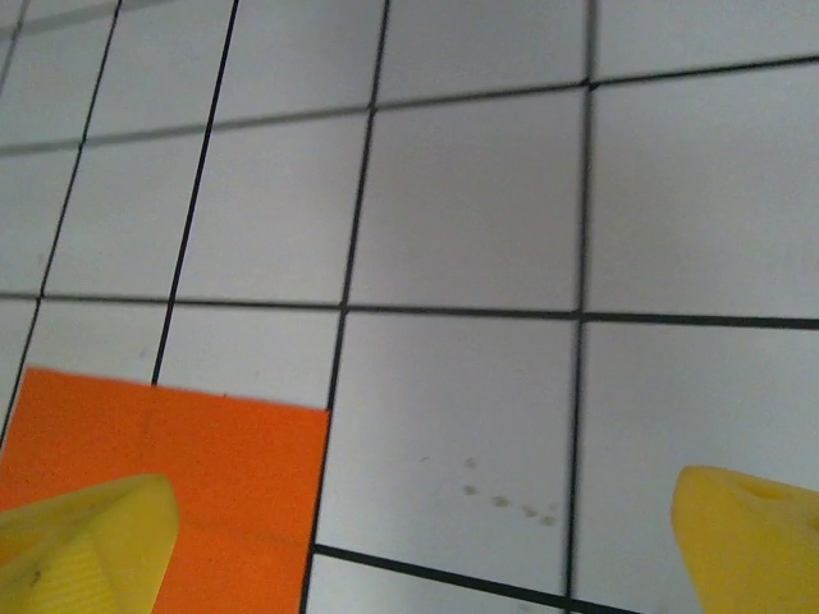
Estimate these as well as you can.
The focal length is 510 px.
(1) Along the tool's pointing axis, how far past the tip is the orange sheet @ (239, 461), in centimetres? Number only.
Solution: 10.3
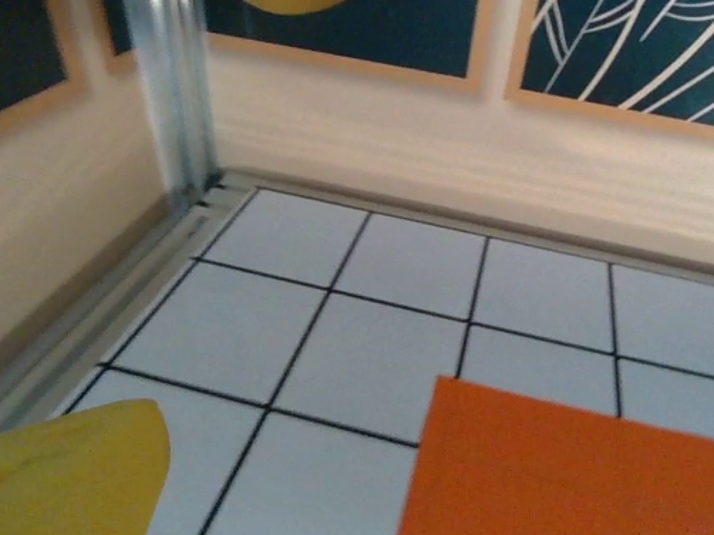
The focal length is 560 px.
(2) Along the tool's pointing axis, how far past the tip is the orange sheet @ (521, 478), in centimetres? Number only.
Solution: 13.8
